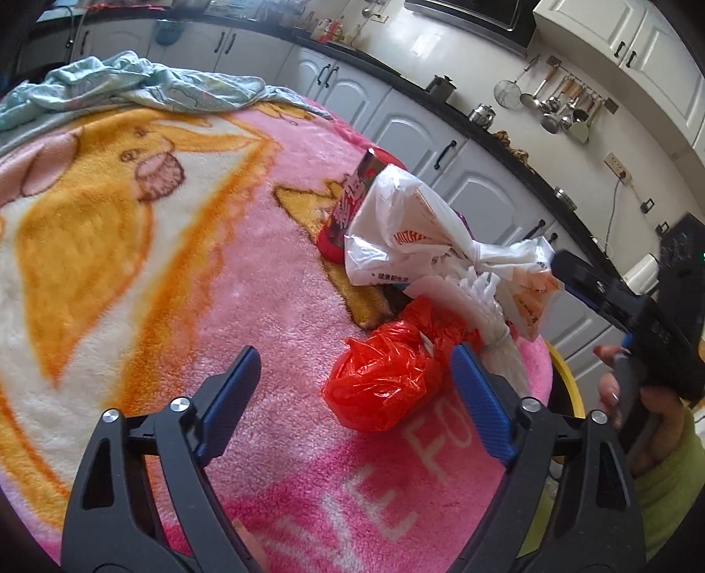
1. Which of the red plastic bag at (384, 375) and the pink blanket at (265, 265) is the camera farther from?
pink blanket
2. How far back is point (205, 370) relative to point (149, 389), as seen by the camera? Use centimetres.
2.3
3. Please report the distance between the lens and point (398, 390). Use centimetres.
9.6
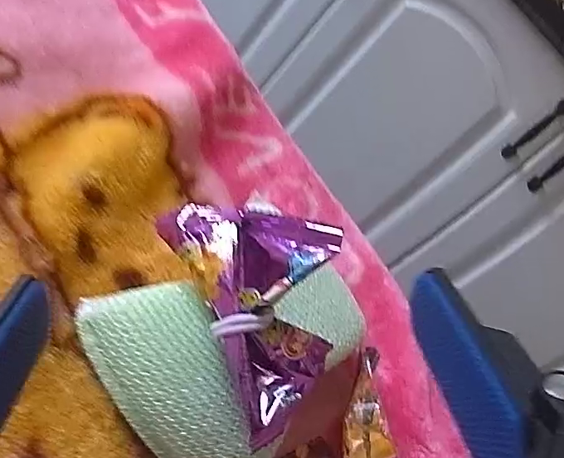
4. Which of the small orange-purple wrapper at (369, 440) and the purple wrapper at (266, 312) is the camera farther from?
small orange-purple wrapper
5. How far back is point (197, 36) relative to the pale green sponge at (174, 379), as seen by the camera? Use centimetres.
14.6
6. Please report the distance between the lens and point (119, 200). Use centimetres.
22.0
